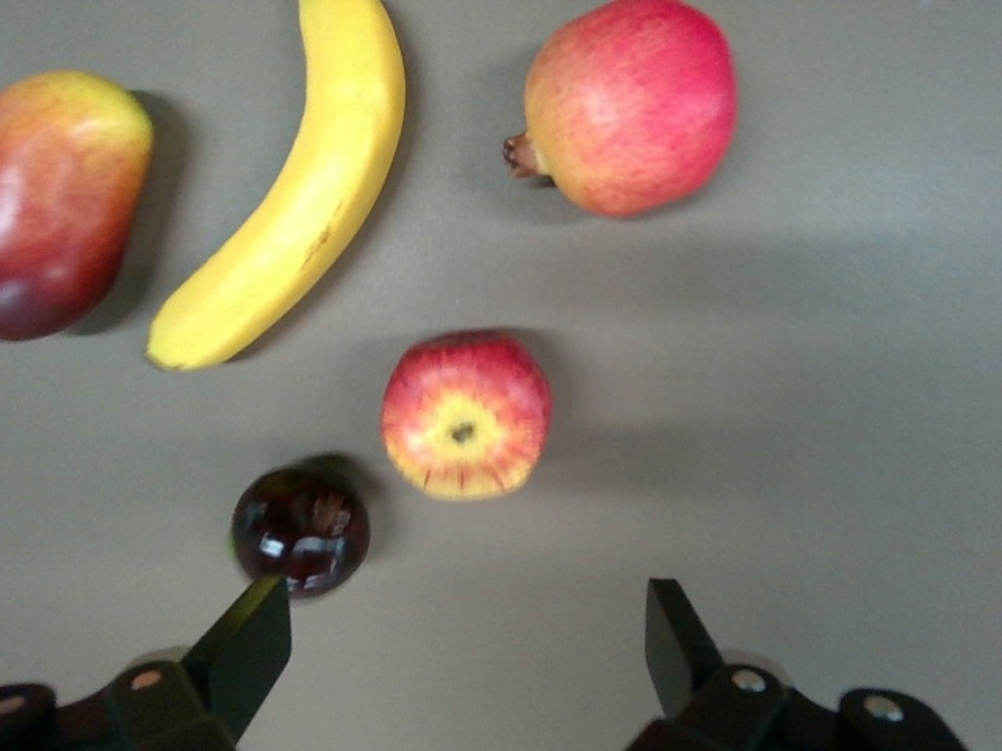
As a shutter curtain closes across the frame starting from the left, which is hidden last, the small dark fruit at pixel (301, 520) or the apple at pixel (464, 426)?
the apple
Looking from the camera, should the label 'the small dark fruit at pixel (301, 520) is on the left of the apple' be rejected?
no
